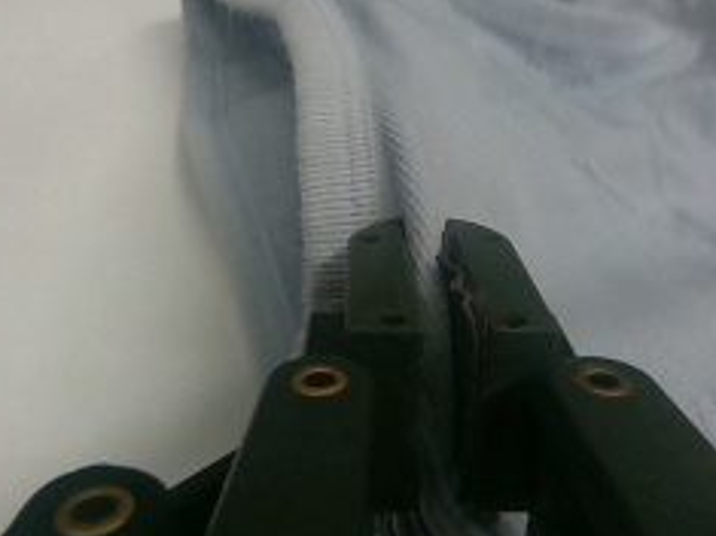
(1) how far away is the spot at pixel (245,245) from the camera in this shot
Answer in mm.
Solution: Roughly 190 millimetres.
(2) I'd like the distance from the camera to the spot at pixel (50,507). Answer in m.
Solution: 0.061 metres, roughly.
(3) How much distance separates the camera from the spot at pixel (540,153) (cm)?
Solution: 21.4 centimetres from the camera.
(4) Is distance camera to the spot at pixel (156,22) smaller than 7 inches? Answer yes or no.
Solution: no
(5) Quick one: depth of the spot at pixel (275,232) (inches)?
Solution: The spot at pixel (275,232) sits about 7.4 inches away.
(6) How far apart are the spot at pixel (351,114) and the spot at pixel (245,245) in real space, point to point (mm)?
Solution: Around 61 millimetres, point to point.
